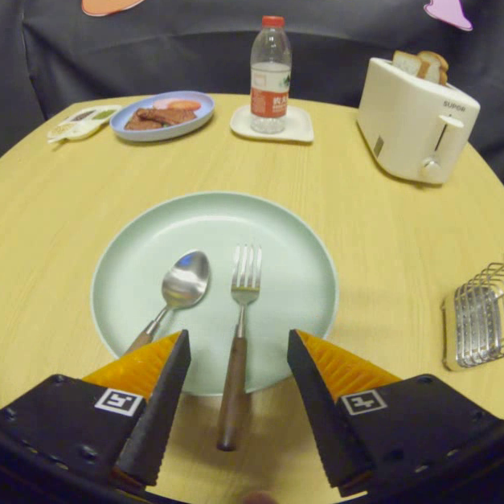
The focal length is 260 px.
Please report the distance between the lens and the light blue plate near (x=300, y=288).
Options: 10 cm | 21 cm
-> 21 cm
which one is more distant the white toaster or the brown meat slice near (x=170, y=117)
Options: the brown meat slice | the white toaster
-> the brown meat slice
